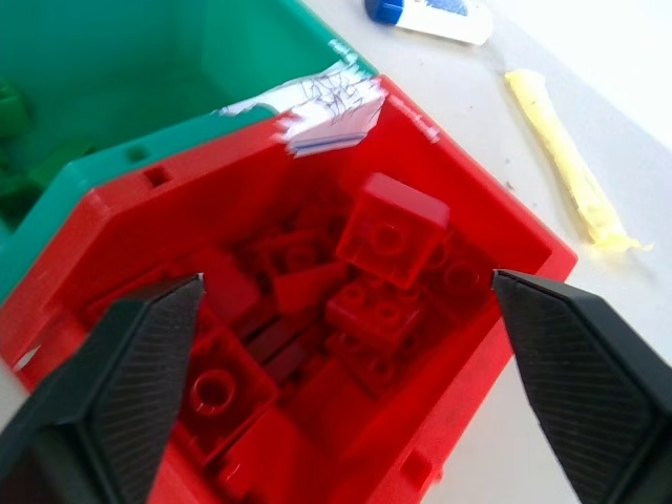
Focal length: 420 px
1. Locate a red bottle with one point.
Not in this picture.
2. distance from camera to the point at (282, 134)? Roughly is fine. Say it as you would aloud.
Fourteen centimetres.
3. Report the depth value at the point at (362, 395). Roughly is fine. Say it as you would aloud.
Sixteen centimetres.
